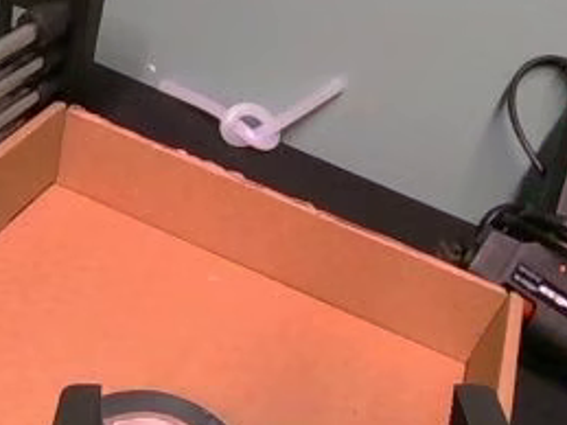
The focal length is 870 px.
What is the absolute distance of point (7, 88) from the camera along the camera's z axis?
0.31m

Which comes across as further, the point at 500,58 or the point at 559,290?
the point at 500,58

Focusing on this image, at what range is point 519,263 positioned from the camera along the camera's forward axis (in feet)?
1.12

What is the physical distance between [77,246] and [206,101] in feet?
0.44

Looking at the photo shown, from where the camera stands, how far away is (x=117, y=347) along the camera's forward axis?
12.04 inches

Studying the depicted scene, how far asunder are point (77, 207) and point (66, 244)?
25 millimetres

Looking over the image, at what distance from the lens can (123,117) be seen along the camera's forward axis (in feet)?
1.40

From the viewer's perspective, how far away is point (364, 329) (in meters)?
0.35

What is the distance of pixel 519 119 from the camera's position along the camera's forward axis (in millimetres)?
391

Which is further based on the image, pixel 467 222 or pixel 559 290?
pixel 467 222

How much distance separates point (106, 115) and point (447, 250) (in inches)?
7.00

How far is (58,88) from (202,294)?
4.03 inches

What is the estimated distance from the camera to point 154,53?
448 mm

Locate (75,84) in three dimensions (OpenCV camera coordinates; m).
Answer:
(-0.087, -0.054, 0.354)

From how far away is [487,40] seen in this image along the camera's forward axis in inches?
14.90

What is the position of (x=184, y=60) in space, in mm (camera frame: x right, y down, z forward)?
(-51, -79, 443)

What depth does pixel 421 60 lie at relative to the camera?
394 millimetres

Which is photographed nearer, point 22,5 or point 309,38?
point 22,5

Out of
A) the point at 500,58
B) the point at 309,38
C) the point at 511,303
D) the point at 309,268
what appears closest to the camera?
the point at 511,303

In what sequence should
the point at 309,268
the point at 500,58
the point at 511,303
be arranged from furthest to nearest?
the point at 500,58, the point at 309,268, the point at 511,303

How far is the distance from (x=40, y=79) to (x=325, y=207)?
0.14 m

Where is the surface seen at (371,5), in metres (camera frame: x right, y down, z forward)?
(0.040, -0.095, 0.390)
